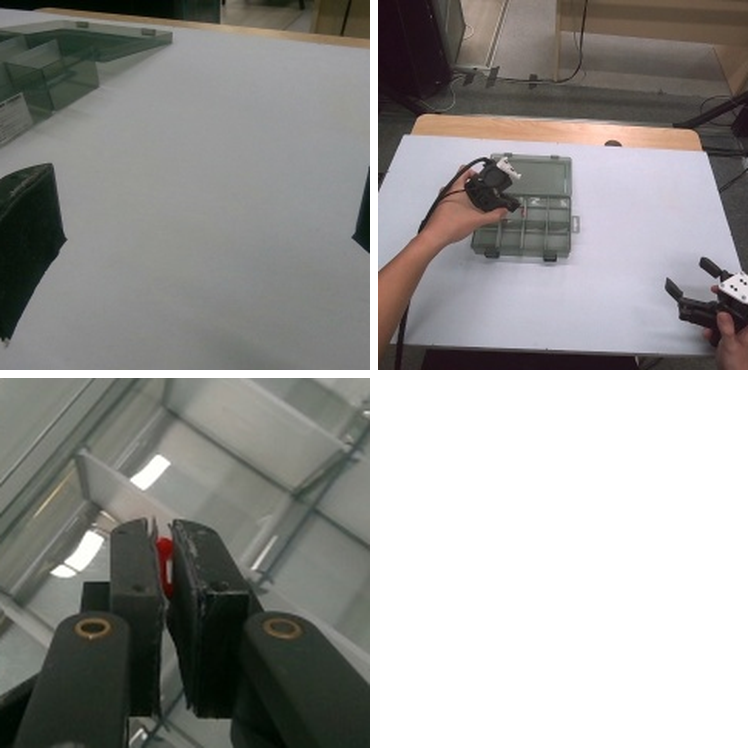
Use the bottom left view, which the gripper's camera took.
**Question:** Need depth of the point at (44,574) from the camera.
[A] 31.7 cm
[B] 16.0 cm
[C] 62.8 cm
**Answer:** [B]

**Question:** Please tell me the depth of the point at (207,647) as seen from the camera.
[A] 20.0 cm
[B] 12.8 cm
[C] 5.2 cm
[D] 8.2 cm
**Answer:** [D]

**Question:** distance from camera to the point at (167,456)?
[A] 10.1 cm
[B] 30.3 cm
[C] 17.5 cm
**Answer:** [C]

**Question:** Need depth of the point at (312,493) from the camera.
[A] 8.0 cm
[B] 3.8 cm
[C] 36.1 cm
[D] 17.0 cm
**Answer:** [D]

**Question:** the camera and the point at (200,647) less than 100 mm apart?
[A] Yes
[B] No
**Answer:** [A]

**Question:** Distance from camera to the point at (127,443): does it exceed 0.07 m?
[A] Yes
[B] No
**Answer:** [A]

